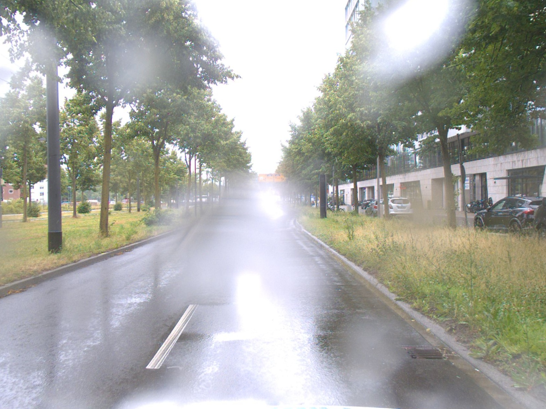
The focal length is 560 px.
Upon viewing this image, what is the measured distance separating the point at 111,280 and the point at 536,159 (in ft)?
120

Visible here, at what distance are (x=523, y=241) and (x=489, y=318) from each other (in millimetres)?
7406

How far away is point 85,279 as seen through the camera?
10308 millimetres

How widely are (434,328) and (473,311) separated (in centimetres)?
54

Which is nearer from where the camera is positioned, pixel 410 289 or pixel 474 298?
pixel 474 298

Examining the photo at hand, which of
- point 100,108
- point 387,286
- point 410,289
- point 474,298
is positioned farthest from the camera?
point 100,108

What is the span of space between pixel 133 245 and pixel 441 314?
1176 cm

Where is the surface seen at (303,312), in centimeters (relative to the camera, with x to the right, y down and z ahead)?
(41, 138, 742)

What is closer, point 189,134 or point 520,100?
point 520,100

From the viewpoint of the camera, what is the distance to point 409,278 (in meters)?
8.57

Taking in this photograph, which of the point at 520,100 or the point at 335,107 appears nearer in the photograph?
the point at 520,100

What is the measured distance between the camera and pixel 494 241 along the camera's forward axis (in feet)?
44.1

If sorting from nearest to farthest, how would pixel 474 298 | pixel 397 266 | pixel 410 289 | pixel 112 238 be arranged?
1. pixel 474 298
2. pixel 410 289
3. pixel 397 266
4. pixel 112 238

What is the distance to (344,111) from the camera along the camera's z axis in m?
26.7

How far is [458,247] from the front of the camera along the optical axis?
1211cm

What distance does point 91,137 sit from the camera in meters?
50.7

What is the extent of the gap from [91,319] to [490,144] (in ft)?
30.2

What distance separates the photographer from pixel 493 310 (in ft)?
19.2

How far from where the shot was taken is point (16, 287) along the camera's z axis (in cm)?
901

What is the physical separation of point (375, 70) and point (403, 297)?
10.6 m

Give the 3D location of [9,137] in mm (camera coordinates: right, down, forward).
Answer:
(-17280, -4193, 36584)

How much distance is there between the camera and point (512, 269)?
8.49 meters

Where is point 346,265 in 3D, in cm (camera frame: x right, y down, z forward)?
(194, 152, 1462)
